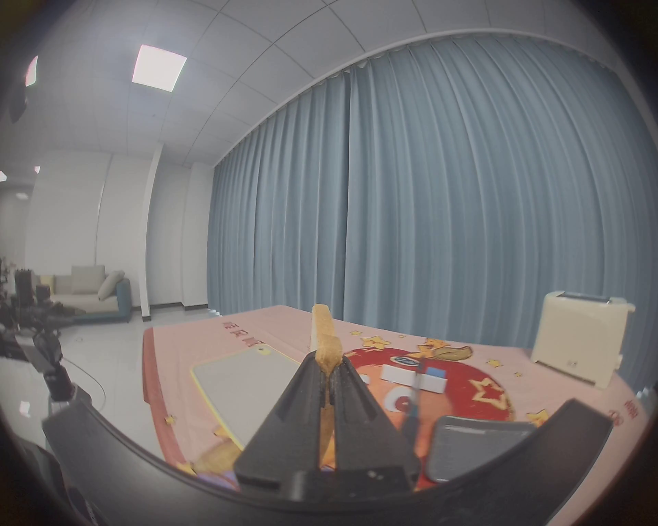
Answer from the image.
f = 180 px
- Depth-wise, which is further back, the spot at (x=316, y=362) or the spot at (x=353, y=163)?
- the spot at (x=353, y=163)
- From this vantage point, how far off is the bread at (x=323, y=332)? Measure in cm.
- approximately 9.8 centimetres
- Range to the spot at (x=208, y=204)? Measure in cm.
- approximately 298.1 centimetres
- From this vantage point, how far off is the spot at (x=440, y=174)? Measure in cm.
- approximately 82.1 centimetres
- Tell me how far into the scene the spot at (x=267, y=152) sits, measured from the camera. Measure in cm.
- approximately 182.9 centimetres
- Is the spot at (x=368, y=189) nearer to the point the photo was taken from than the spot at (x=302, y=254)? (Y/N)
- Y
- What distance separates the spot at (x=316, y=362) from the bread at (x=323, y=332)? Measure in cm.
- approximately 2.1 centimetres
